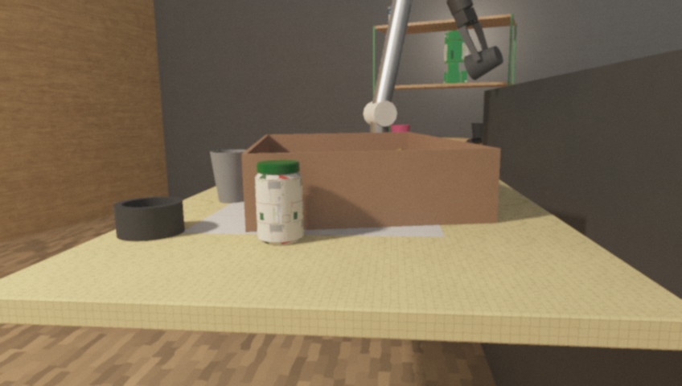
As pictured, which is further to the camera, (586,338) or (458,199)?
(458,199)

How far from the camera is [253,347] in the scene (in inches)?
72.98

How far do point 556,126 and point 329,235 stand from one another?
60.8 centimetres

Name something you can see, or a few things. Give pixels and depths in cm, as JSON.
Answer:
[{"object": "cup", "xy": [228, 174], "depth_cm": 93.5}, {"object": "jar", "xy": [279, 202], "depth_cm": 63.3}]

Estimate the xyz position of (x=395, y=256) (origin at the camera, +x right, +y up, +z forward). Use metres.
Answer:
(0.069, -0.080, 0.594)

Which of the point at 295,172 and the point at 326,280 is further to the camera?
the point at 295,172

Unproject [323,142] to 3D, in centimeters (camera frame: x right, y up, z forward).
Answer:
(-4.8, 13.9, 130.0)

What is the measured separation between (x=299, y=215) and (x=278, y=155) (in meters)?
0.107

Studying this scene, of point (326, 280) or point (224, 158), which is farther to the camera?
point (224, 158)

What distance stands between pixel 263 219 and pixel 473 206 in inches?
13.16

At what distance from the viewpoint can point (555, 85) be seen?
101.6 centimetres

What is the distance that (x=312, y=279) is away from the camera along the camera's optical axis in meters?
0.516

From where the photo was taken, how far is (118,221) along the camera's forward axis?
0.682m

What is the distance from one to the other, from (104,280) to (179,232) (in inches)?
7.66

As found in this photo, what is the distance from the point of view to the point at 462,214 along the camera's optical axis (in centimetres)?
74.9

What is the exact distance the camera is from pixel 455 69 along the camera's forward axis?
194.8 centimetres

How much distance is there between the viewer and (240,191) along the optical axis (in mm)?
955

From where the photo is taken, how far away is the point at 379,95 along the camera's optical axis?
1.368 m
